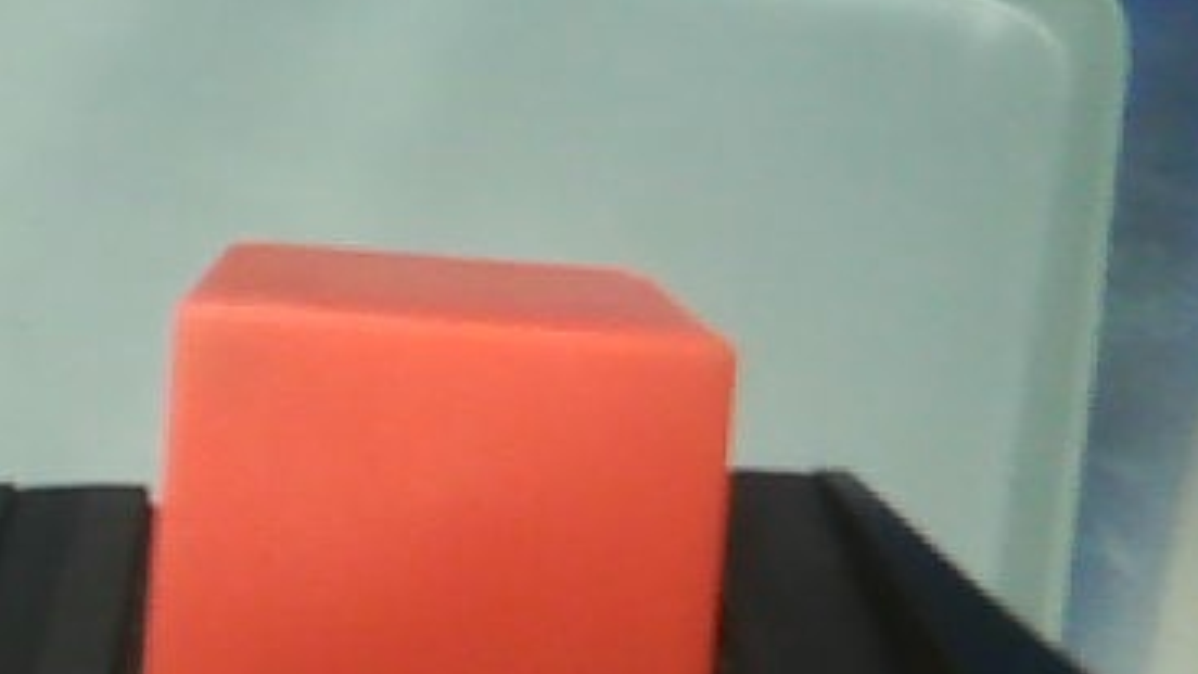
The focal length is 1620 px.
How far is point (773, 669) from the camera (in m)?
0.09
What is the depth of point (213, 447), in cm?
9.3
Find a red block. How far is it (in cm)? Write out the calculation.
Pixel: (441, 548)
Opposite edges: (150, 548), (722, 587)
Apparent size = sqrt((722 - 150)^2 + (587 - 548)^2) = 573 px
True size: about 3.3 cm
Distance from the camera = focal length * true size / apparent size = 1620 * 3.3 / 573 = 9.3 cm
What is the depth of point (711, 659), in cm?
9.6
